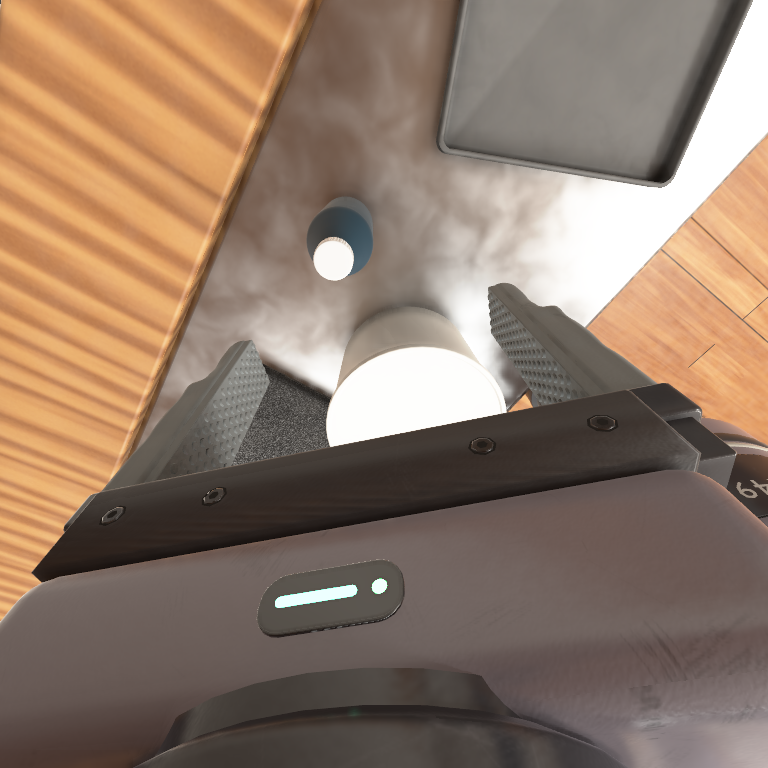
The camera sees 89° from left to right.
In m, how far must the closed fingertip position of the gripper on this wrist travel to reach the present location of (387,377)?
0.265

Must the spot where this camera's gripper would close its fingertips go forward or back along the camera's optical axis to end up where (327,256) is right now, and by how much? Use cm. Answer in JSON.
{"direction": "forward", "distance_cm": 14.6}

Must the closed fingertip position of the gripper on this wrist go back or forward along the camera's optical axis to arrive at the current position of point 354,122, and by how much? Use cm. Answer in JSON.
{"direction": "forward", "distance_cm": 28.3}

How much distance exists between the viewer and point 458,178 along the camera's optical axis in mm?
500

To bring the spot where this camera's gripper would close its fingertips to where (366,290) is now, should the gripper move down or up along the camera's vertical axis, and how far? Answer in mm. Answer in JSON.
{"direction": "up", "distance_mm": 114}

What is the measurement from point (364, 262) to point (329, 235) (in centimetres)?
5.6

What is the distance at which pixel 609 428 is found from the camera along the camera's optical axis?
6.5 cm

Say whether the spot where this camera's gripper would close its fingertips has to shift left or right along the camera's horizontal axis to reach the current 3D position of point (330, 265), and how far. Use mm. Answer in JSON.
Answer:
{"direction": "left", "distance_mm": 41}

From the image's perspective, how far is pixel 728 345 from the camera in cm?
166.4

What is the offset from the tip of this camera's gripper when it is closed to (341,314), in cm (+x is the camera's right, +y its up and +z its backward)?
(-5.9, 8.2, -40.1)

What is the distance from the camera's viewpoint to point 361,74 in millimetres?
444

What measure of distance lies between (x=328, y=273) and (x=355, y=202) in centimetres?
17.3

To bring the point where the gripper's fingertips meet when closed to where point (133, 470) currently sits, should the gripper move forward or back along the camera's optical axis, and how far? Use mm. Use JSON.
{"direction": "back", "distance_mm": 78}

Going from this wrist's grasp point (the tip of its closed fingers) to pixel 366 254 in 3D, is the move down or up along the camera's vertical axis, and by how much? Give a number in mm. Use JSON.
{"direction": "up", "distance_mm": 109}

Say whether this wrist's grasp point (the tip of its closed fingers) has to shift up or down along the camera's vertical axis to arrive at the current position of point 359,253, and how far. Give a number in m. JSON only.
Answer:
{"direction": "up", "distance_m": 0.104}

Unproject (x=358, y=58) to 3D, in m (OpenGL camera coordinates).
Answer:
(-0.029, 0.366, -0.437)

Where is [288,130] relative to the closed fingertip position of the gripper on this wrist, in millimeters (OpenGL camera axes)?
(-110, 283, -285)

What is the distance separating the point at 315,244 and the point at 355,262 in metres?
0.041

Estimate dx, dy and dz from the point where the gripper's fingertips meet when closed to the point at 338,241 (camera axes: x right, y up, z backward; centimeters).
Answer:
(-3.3, 9.7, -14.1)

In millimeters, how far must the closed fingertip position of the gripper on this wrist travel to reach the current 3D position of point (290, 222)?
405
